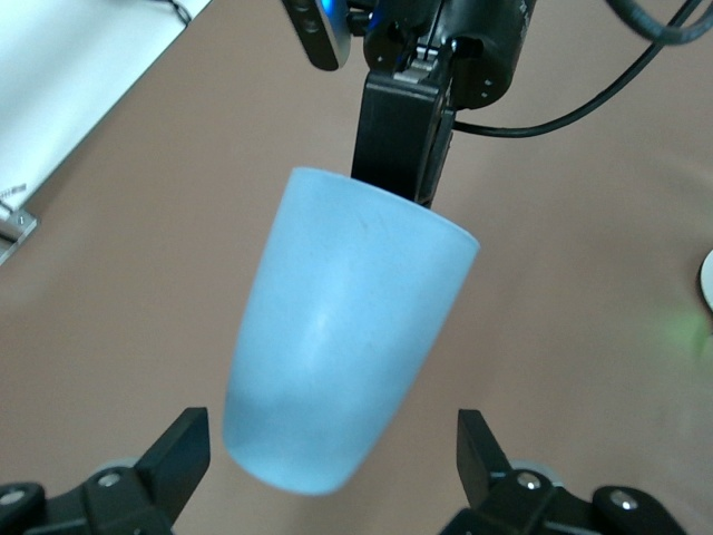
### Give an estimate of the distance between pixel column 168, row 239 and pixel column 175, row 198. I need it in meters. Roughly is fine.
Around 0.06 meters.

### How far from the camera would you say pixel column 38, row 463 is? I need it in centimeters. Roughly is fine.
Around 55 centimeters.

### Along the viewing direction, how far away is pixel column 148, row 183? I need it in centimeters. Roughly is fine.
Around 66 centimeters.

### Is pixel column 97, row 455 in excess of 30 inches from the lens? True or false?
False.

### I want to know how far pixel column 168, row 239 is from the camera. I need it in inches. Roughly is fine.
Around 25 inches.

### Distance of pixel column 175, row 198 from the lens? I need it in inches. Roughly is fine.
Around 26 inches.

